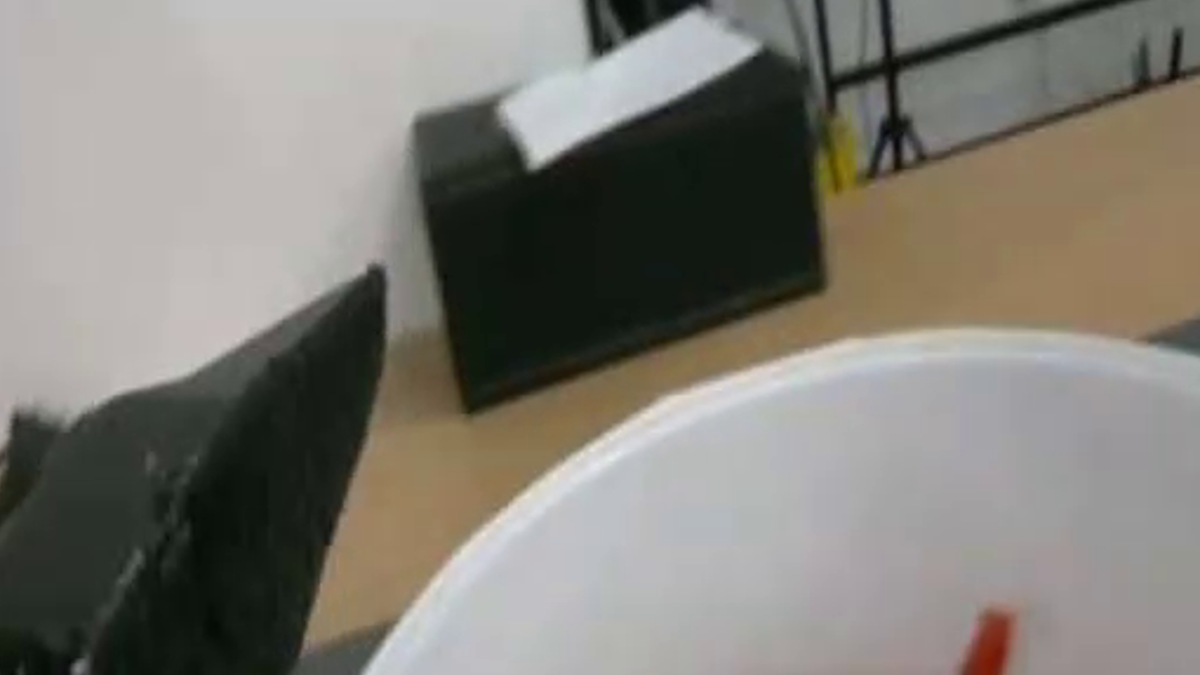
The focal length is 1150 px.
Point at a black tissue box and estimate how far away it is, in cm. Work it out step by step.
Location: (676, 224)
Edge pixels: (435, 263), (814, 189)
Size in pixels = sqrt((814 - 435)^2 + (263 - 189)^2) = 386 px
Real size ≈ 20.0 cm
Distance = focal length * real size / size in pixels = 1150 * 20.0 / 386 = 59.6 cm
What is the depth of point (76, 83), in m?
0.625
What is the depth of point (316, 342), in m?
0.117
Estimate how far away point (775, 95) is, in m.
0.598
